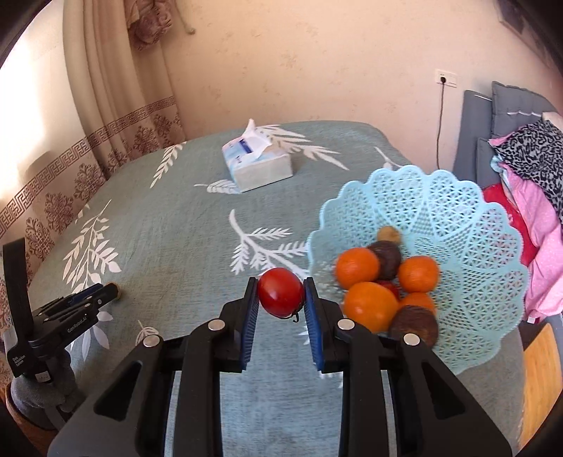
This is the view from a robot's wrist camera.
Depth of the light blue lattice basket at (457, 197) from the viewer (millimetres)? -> About 181 mm from the camera.
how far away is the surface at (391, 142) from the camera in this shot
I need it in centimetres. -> The camera is 105.9 cm from the surface at (391, 142).
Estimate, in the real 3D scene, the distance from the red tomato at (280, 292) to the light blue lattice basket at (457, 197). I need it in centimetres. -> Roughly 22.6 cm.
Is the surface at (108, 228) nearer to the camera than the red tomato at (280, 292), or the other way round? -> I'd say the red tomato at (280, 292).
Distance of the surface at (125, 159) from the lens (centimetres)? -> Approximately 59.3 cm.
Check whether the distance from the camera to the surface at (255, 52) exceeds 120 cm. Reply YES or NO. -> NO.
